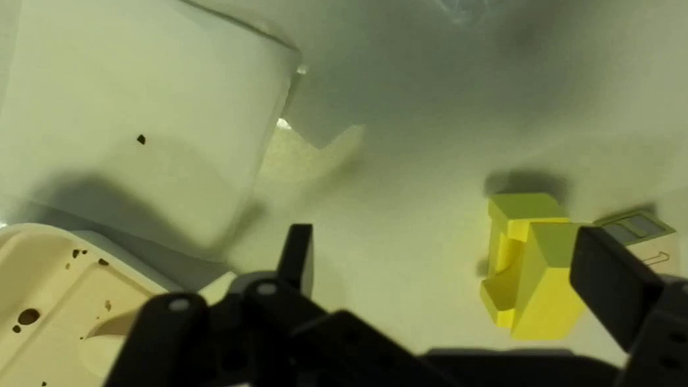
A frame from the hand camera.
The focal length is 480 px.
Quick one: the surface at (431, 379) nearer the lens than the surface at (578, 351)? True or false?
true

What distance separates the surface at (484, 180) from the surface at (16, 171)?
It's about 242 millimeters.

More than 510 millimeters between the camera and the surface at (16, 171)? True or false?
false

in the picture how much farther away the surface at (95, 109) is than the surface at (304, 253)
Depth difference is 101 millimeters.

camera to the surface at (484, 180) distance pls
I'd say 259 millimeters.

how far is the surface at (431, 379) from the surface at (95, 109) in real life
About 221 millimeters, straight-line.

